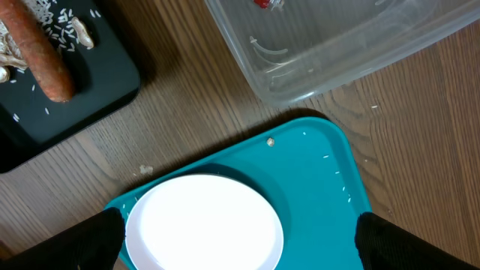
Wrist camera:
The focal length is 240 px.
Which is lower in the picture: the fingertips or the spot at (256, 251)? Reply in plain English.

In the picture, the spot at (256, 251) appears lower than the fingertips.

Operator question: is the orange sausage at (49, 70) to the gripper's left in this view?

yes

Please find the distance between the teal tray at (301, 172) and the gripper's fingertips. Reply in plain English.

20.1 centimeters away.

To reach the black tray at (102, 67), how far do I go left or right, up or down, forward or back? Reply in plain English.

I'd say 13.7 centimeters left, 2.7 centimeters up and 17.3 centimeters forward.

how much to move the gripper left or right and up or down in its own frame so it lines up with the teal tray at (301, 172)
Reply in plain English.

To line the gripper up with the teal tray at (301, 172) in its own frame, it should move 7.0 centimeters right and 9.0 centimeters down.

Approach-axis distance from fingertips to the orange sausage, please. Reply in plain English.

Something like 14.8 centimeters.

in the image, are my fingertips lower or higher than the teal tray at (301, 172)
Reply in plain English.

The fingertips are lower in the image.

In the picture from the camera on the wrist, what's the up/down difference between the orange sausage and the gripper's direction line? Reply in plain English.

Go 3.0 centimeters up.

